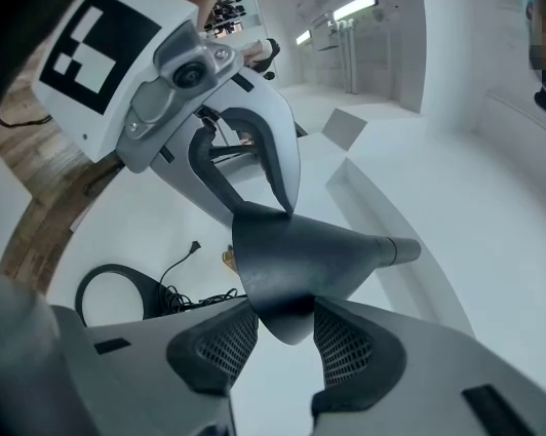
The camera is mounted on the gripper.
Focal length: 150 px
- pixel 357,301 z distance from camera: 48.8 cm
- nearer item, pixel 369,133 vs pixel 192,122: pixel 192,122
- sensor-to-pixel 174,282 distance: 36.1 cm
